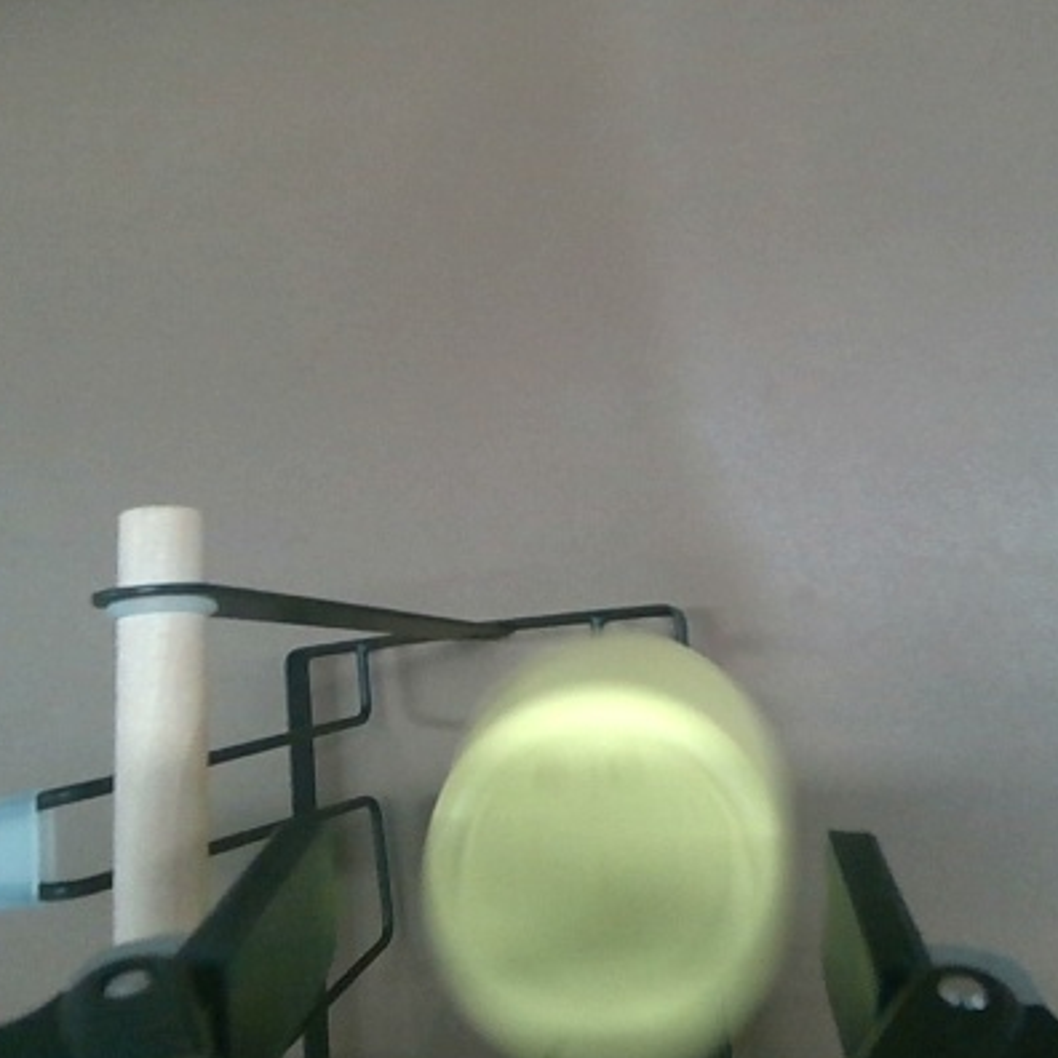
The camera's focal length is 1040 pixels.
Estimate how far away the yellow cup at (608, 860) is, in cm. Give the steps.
Real span ≈ 5.9 cm
Edge pixels: (423, 860), (792, 860)
Span in the image = 792 − 423 = 369 px
Depth = focal length × real span ÷ span in the image = 1040 × 5.9 ÷ 369 = 16.6 cm
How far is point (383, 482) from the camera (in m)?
0.353
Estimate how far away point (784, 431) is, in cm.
33.3
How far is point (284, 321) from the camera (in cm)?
37.1
